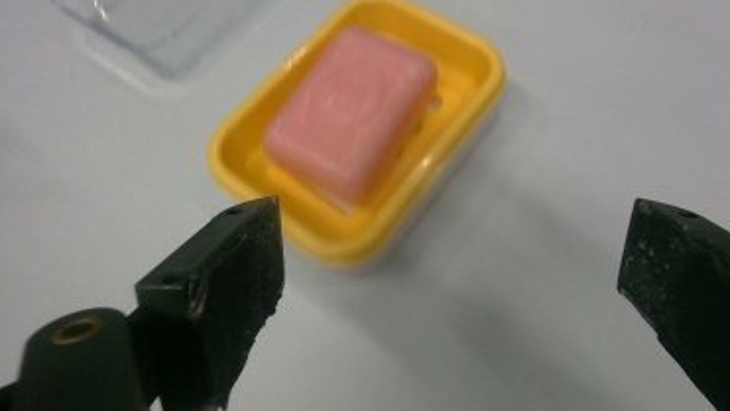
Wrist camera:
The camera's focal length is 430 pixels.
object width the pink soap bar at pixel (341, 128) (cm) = 5.4
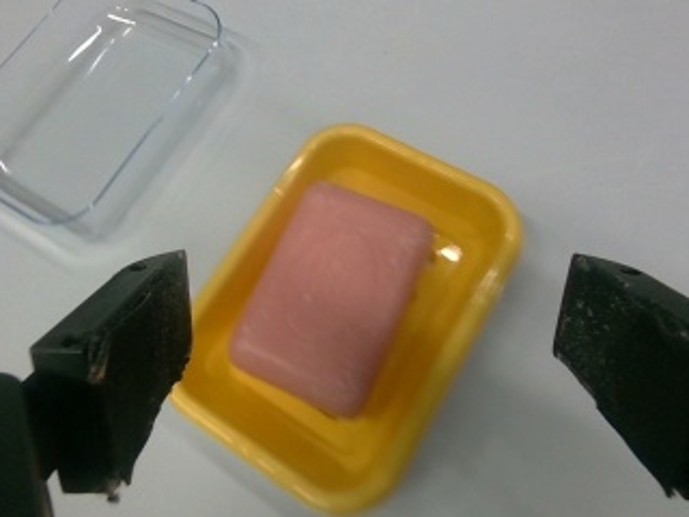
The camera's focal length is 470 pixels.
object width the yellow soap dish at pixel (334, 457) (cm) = 9.1
